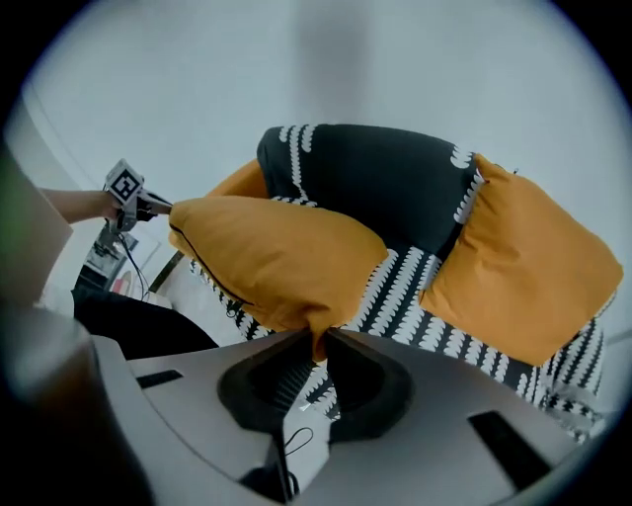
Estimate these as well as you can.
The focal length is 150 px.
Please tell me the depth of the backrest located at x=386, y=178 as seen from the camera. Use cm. 35.2 cm
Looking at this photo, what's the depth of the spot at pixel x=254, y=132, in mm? 593 mm
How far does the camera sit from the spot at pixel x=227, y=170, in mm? 1011 mm
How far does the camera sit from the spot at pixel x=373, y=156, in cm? 34.1 cm
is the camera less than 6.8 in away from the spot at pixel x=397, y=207 No
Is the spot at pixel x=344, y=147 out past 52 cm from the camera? No
